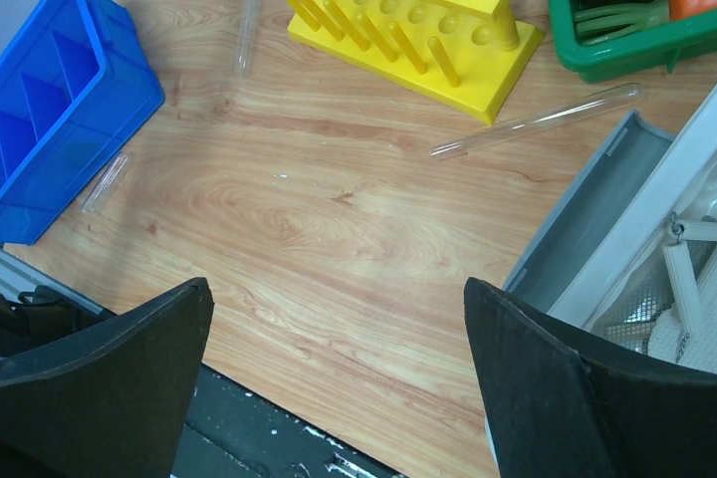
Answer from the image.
If a banner gradually covered the image from the bottom up, which of the small tube seen at (x=677, y=254) or the test tube seen at (x=624, y=95) would be hidden first? Answer: the small tube
Is the claim 'the test tube seen at (x=624, y=95) is not on the right side of the photo' correct? Answer: no
If the gripper's shell got scuffed by the small tube seen at (x=677, y=254), which side, right or left in the camera's view, would the scuff most likely be on? Answer: right
